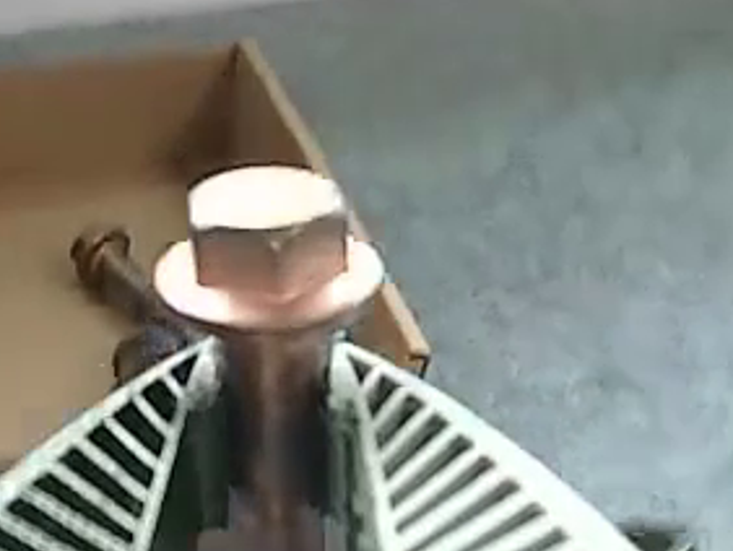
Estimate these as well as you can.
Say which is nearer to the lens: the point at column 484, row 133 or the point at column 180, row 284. point at column 180, row 284
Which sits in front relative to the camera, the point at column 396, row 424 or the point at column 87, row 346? point at column 396, row 424
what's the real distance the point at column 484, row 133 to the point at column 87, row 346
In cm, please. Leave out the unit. 19.3
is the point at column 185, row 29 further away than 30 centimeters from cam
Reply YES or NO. YES
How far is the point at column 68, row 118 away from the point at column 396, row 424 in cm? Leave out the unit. 29.8
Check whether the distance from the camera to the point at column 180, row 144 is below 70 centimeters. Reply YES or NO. YES
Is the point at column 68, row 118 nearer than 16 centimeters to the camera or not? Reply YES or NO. NO
